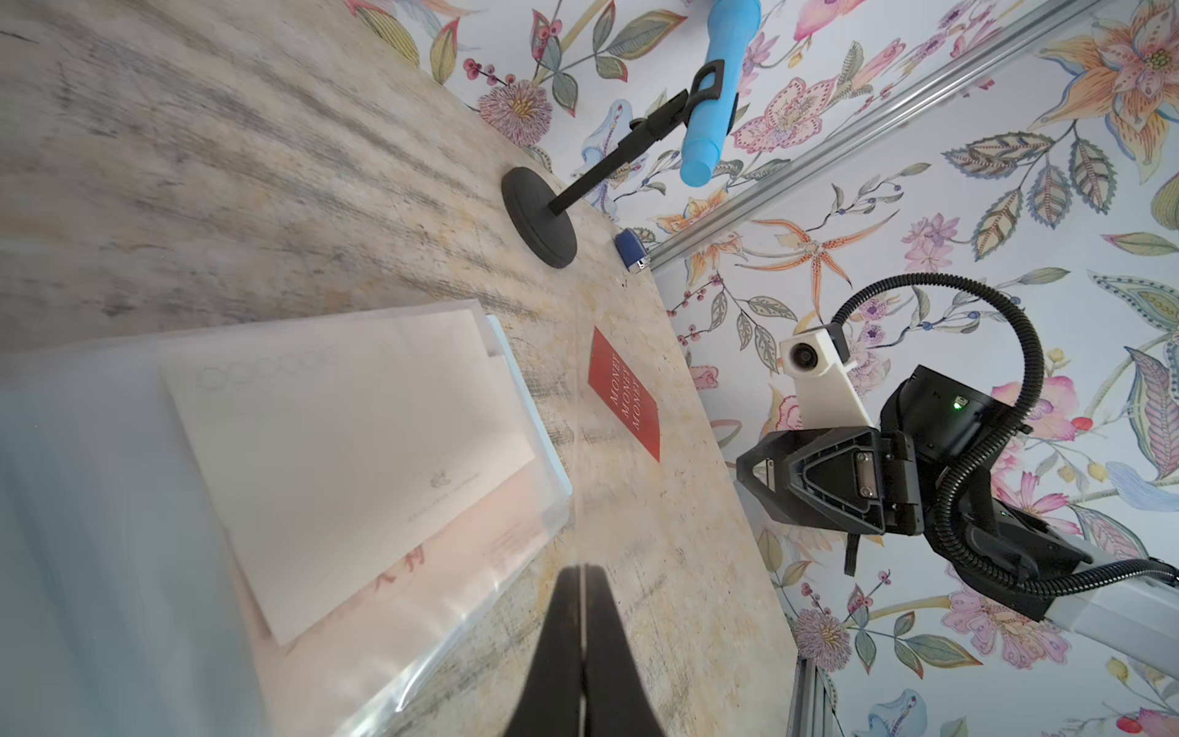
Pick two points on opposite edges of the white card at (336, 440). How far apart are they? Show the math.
Real size: about 13.5 cm
Endpoints: (210, 499), (491, 369)
Size in pixels = sqrt((491 - 210)^2 + (499 - 369)^2) = 310 px
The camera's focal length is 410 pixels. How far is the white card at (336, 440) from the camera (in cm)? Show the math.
Distance from the camera = focal length * real size / size in pixels = 410 * 13.5 / 310 = 17.9 cm
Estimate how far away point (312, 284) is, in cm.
21.2
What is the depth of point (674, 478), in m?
0.505
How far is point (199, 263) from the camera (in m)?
0.174
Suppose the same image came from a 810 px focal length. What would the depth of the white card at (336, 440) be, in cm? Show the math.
Distance from the camera = focal length * real size / size in pixels = 810 * 13.5 / 310 = 35.3 cm
